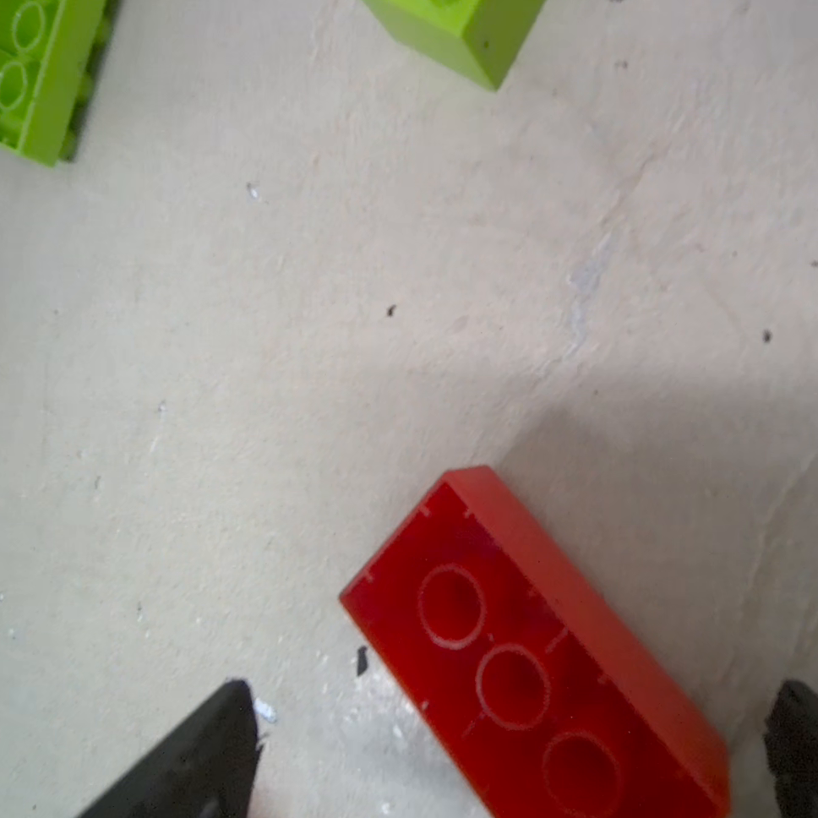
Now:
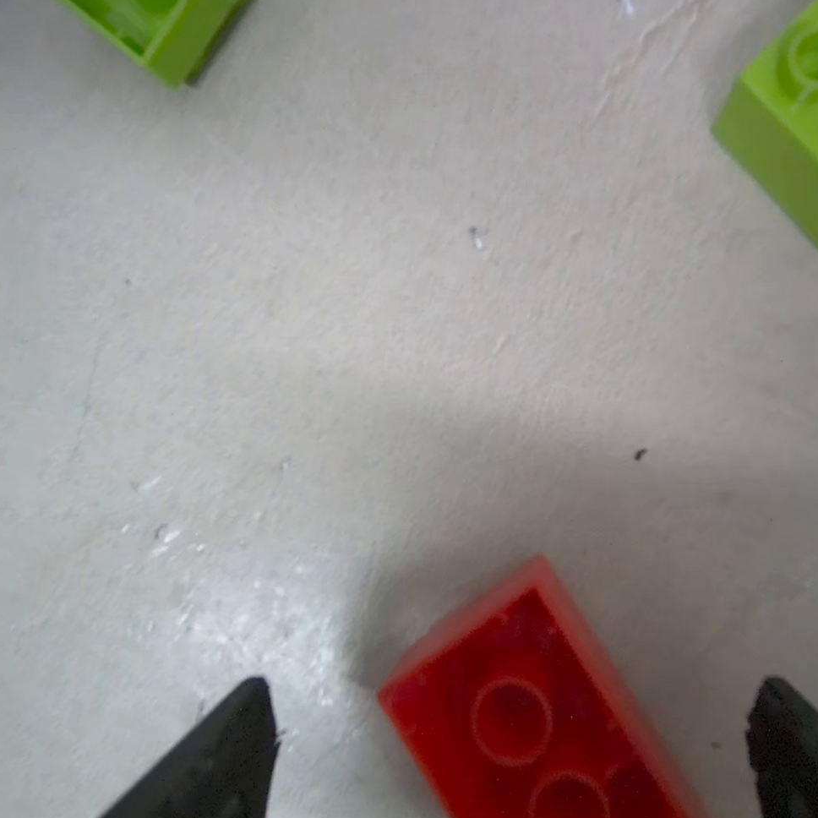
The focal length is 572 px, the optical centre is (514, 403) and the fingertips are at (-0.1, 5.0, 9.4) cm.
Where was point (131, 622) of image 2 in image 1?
[91, 555]
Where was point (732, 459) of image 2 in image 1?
[459, 288]
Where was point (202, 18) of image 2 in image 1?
[52, 110]
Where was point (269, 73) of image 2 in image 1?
[112, 133]
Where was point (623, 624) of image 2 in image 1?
[405, 457]
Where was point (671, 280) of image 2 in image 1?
[387, 163]
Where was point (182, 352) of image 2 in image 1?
[92, 348]
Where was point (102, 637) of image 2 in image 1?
[76, 571]
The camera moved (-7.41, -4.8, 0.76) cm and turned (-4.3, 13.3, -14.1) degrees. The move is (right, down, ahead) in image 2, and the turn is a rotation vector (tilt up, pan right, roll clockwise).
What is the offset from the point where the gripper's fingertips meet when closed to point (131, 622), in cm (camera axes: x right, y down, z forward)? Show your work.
Match in image 1: (91, 555)
Lens distortion: small
Corrected for the turn = (91, 555) rotated by (4.3, -13.3, 14.1) degrees = (-182, 391)
Parallax in x = -182 - 131 = -313 px
Pixels from centre = -182 - 514 = -696 px
Depth = (focal length * move right - pixels from centre * move ahead) / parallax = (572 * (-7.41) - (-696) * 0.76) / (-313) = (-4238.52 - (-528.96)) / (-313) = -3709.56 / (-313) = 11.9 cm
Right of the camera ≈ -8.0 cm
Down from the camera ≈ 4.3 cm
From the fingertips = (right, down, depth) - fingertips = (-8.0, 4.3, 11.9) - (-0.1, 5.0, 9.4) = (-7.9, -0.7, 2.5) cm
If I closed now, would that point be between the fingertips? no
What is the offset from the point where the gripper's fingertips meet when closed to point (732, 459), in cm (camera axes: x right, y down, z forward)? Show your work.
Match in image 1: (459, 288)
Lens distortion: small
Corrected for the turn = (459, 288) rotated by (4.3, -13.3, 14.1) degrees = (356, 209)
Parallax in x = 356 - 732 = -376 px
Pixels from centre = 356 - 514 = -158 px
Depth = (focal length * move right - pixels from centre * move ahead) / parallax = (572 * (-7.41) - (-158) * 0.76) / (-376) = (-4238.52 - (-120.08)) / (-376) = -4118.44 / (-376) = 11.0 cm
Right of the camera = (x - centre x) * depth / focal length = (732 - 514) * 11.0 / 572 = 4.2 cm
Down from the camera = (y - centre y) * depth / focal length = (459 - 403) * 11.0 / 572 = 1.1 cm
From the fingertips = (right, down, depth) - fingertips = (4.2, 1.1, 11.0) - (-0.1, 5.0, 9.4) = (4.3, -3.9, 1.6) cm
If I closed now, would that point be between the fingertips? no
